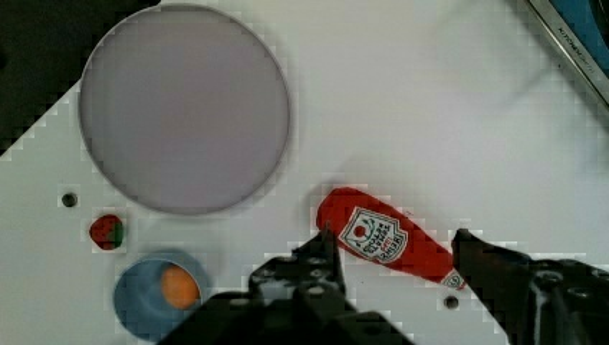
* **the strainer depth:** not in frame
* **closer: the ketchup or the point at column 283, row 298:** the point at column 283, row 298
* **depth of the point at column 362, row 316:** 0.09 m
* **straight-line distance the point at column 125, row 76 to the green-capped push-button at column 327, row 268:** not in this picture
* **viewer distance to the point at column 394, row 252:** 0.50 m
